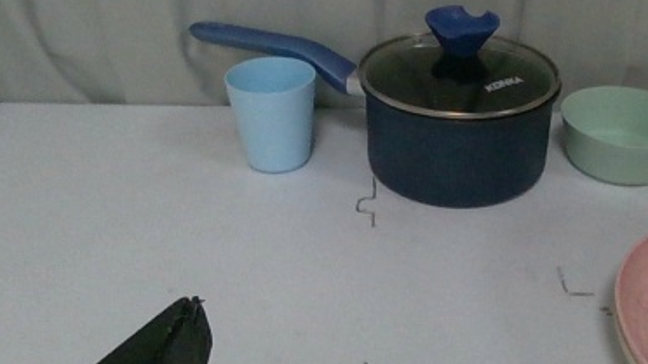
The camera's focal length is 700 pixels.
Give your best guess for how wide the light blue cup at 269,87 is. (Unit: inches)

2.5

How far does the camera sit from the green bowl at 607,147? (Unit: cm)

58.7

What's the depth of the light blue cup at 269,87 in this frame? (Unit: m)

0.620

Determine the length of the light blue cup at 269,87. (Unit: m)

0.100

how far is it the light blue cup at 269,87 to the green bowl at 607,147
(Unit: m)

0.298

